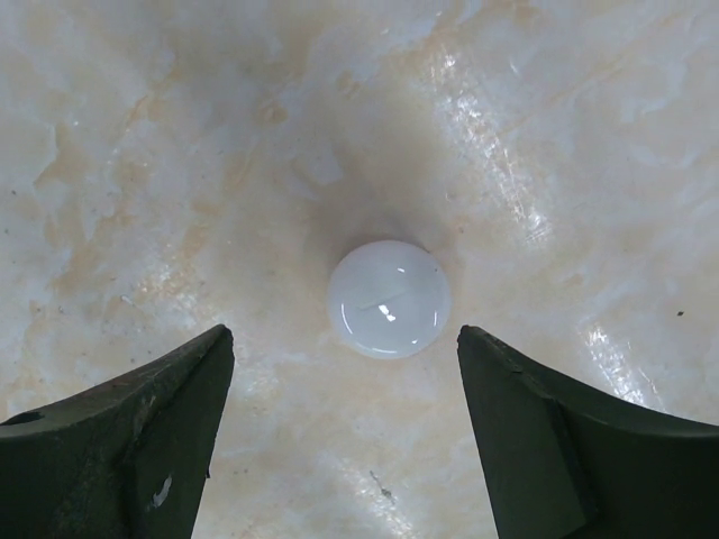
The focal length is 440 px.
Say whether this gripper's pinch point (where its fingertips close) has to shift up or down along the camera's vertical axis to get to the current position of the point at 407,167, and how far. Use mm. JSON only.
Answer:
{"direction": "up", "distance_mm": 60}

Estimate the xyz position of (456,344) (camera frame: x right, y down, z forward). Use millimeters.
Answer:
(44, 32, 197)

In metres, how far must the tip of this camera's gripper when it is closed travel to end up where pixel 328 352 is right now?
0.054

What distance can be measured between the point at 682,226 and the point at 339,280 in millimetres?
140

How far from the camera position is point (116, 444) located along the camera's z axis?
7.4 centimetres

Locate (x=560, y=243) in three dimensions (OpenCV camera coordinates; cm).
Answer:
(8.2, -1.2, 17.8)

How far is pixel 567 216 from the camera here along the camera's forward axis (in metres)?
0.174

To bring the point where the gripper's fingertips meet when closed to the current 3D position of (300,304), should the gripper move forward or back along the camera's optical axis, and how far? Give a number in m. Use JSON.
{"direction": "forward", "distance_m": 0.041}

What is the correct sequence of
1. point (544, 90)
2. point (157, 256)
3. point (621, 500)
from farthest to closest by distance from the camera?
point (157, 256), point (544, 90), point (621, 500)

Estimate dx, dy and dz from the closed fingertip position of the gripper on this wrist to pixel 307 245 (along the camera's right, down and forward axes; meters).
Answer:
(-0.017, -0.031, 0.031)

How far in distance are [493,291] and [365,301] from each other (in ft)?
0.179

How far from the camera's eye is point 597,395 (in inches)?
3.44

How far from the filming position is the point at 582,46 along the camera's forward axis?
5.92 inches

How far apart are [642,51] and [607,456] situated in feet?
0.487

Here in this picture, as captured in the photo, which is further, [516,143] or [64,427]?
[516,143]

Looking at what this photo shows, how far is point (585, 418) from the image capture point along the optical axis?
7.2 cm

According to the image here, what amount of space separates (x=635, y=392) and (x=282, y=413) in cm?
16.9

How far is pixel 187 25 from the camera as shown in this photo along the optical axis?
149 millimetres

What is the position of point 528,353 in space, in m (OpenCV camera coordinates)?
(0.077, 0.036, 0.199)

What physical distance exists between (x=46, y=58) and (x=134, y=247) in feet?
0.238

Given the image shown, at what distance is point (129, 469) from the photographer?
7.9 cm

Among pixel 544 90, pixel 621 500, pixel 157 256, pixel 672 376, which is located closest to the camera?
pixel 621 500

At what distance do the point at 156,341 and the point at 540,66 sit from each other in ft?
0.630

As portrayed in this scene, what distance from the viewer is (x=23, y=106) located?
0.160m

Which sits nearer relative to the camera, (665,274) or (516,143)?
(516,143)

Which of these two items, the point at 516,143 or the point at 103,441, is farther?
the point at 516,143

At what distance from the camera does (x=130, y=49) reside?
5.98 inches
